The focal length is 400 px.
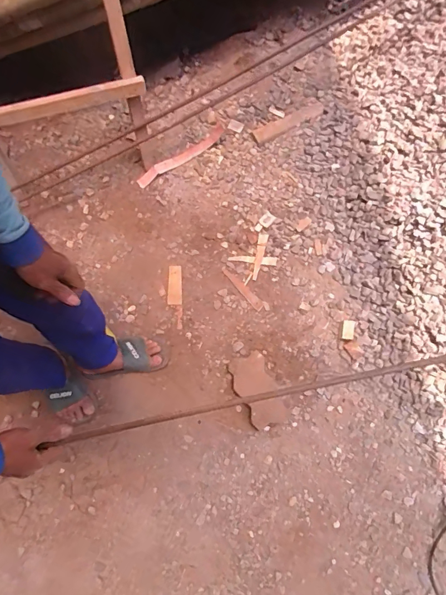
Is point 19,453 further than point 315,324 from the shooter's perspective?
No

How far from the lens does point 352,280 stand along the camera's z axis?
129.2 cm

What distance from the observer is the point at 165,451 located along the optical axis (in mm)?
1122

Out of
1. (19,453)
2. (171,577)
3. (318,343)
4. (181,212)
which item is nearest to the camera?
(19,453)

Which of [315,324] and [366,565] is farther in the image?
[315,324]

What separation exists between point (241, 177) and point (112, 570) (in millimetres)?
1223

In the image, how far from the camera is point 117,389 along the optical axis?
1.178m

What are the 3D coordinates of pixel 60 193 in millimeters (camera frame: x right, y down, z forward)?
(-546, -351, 1362)

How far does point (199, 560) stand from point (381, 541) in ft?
1.531

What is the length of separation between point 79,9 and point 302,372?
48.96 inches

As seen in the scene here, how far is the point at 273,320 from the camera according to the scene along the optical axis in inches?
49.79

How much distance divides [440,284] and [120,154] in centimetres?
110.5

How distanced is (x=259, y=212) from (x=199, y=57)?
2.339 ft

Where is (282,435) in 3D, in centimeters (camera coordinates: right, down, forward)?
(16.9, 39.1, 114.4)

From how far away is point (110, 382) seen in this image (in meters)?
1.182

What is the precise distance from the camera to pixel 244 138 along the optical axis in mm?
1447

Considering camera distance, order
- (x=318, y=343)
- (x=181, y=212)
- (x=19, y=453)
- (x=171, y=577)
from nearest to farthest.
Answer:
(x=19, y=453)
(x=171, y=577)
(x=318, y=343)
(x=181, y=212)

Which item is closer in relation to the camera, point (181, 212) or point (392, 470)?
point (392, 470)

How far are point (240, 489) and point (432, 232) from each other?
0.923m

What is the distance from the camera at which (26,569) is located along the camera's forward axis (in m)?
0.991

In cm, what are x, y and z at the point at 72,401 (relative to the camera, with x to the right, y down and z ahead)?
(-42.6, 29.4, 114.3)

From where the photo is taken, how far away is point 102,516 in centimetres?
104.4

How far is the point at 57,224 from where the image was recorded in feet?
4.328
